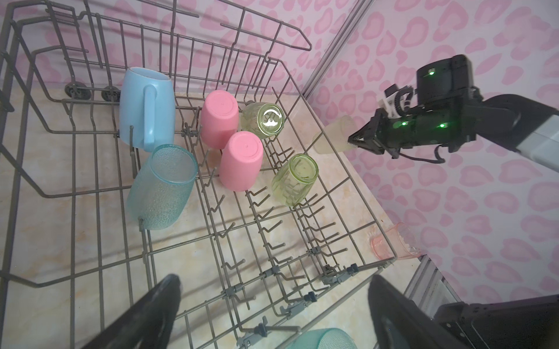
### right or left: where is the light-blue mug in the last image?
left

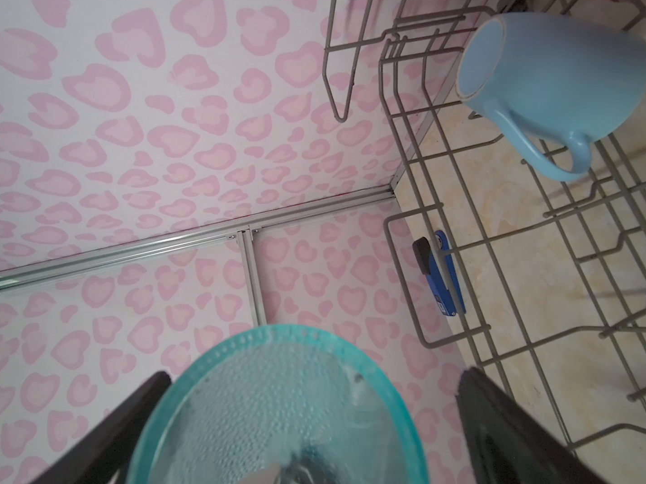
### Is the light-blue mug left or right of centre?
right

